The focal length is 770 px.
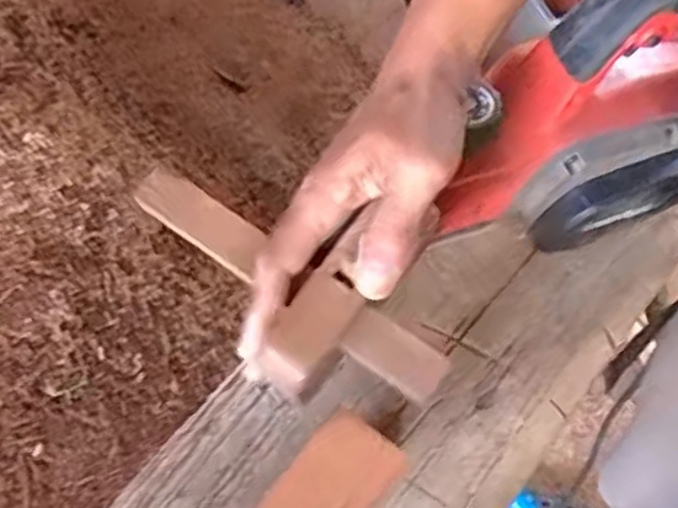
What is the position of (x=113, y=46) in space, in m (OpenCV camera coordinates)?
(-0.254, -0.234, 0.896)

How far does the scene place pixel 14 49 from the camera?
30.08 inches

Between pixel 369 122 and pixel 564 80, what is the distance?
0.132 m

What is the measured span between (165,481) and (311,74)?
0.761 m

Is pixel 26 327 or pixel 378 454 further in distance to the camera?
pixel 26 327

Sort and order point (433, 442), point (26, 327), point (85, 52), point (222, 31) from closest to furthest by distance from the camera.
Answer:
point (433, 442)
point (26, 327)
point (85, 52)
point (222, 31)

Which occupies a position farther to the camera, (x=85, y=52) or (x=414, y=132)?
(x=85, y=52)

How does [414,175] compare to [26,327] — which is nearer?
[414,175]

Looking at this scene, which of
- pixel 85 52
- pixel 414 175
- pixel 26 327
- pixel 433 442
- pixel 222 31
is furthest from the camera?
pixel 222 31

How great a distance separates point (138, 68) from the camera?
0.901 meters

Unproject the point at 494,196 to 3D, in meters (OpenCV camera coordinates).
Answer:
(0.097, -0.036, 0.480)

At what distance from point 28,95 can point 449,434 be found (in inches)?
20.17

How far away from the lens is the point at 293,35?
1108 mm

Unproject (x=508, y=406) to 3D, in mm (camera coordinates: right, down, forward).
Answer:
(103, 93, 461)

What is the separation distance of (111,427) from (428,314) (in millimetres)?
306

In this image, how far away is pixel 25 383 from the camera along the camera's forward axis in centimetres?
60.5

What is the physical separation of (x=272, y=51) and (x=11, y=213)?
1.645 feet

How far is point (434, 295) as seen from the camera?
1.616ft

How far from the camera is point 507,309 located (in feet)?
1.617

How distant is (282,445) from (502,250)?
0.191 metres

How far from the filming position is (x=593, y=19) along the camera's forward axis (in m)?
0.420

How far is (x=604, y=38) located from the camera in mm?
414

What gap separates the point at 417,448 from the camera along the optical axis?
45.0 cm
